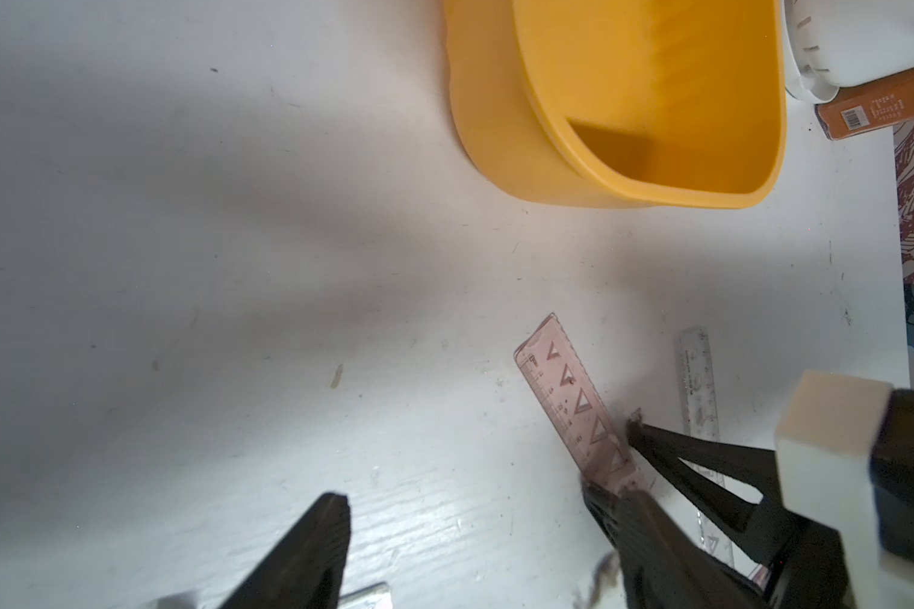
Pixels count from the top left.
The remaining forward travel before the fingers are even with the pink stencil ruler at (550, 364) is 9.5 centimeters.
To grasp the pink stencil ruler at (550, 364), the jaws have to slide right.
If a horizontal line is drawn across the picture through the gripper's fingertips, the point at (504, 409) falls above it.
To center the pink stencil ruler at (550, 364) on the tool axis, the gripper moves 3.1 centimeters to the right and 3.6 centimeters down.
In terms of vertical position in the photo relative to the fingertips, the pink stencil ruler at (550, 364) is further up.
